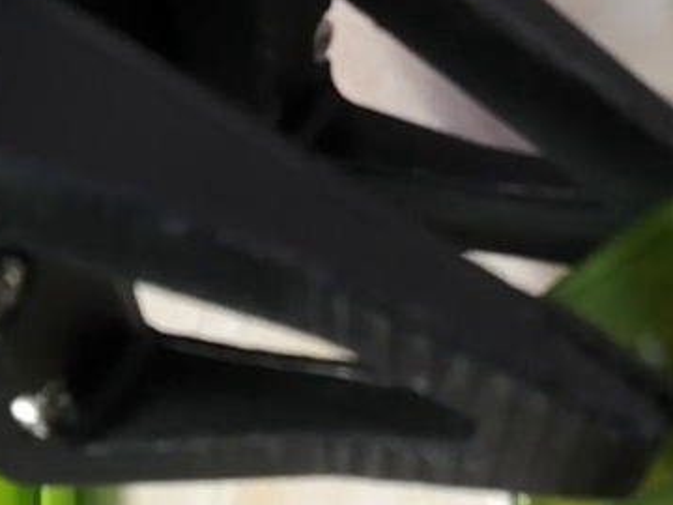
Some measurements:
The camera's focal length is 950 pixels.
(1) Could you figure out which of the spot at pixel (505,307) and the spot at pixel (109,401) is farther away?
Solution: Probably the spot at pixel (109,401).
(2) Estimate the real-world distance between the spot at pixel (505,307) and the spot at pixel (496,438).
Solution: Straight line: 0.015 meters.
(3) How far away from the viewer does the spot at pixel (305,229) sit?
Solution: Roughly 0.075 meters.
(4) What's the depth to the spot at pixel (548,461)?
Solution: That's 0.086 meters.
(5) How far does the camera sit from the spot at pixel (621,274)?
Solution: About 0.094 meters.
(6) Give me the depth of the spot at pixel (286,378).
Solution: 0.102 meters from the camera.
